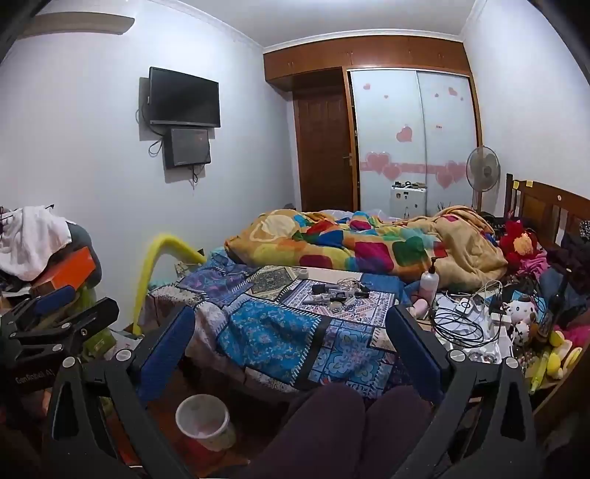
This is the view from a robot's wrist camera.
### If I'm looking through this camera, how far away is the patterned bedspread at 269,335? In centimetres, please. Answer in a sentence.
The z-distance from the camera to the patterned bedspread at 269,335 is 59.4cm.

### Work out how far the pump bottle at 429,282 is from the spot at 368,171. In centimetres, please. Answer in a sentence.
The vector from the pump bottle at 429,282 to the spot at 368,171 has a length of 193.2cm.

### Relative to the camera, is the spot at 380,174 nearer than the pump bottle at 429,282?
Nope.

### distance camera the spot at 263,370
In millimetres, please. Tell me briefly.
The spot at 263,370 is at a depth of 537mm.

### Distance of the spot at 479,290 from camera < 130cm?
Yep.

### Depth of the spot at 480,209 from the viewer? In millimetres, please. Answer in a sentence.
The camera sees the spot at 480,209 at a depth of 1674mm.

